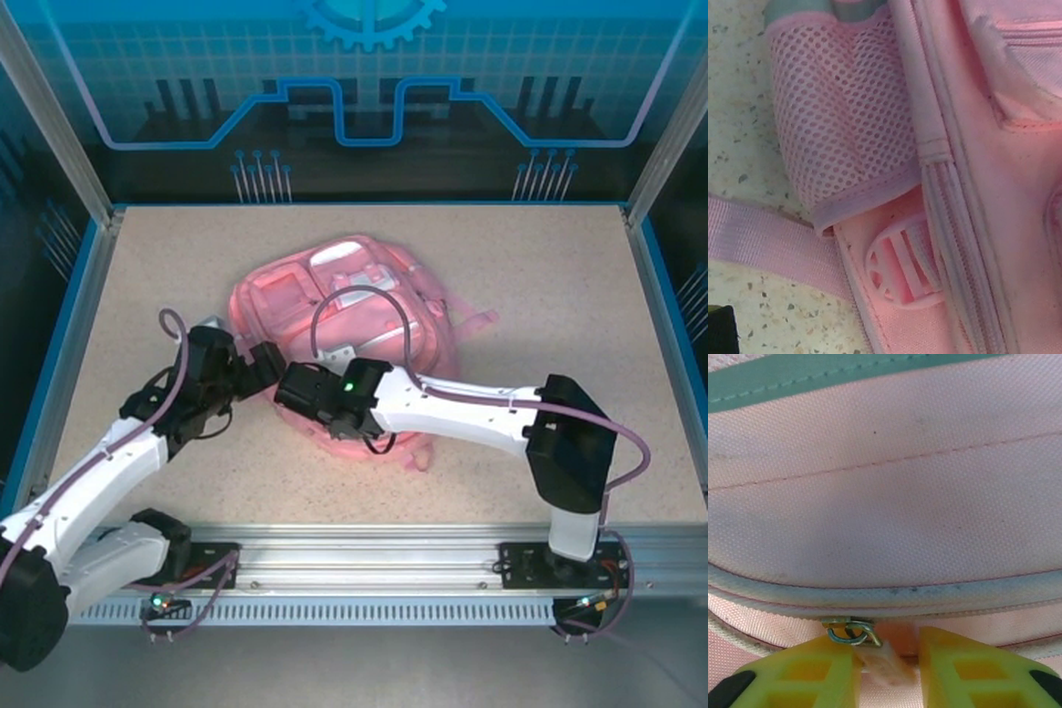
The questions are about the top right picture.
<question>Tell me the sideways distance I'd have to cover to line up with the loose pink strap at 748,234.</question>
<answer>85 mm to the left</answer>
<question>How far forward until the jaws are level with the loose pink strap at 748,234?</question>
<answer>87 mm</answer>
